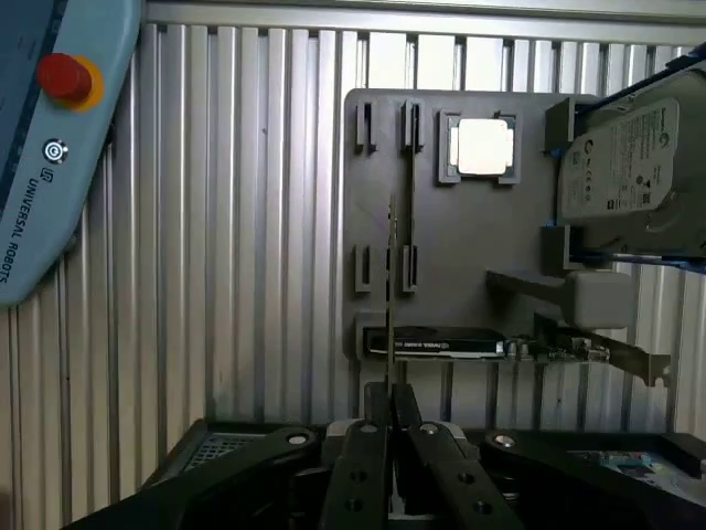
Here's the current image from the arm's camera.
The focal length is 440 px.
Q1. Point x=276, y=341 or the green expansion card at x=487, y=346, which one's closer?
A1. the green expansion card at x=487, y=346

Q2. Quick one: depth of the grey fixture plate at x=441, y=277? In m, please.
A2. about 0.352 m

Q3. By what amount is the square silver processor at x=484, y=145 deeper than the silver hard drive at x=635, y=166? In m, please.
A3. about 0.075 m

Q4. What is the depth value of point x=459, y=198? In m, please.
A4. about 0.349 m

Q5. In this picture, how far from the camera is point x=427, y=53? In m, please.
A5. about 0.349 m

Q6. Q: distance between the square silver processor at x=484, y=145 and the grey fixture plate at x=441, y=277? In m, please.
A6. about 0.108 m

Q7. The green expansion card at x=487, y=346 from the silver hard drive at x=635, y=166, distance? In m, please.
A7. about 0.141 m

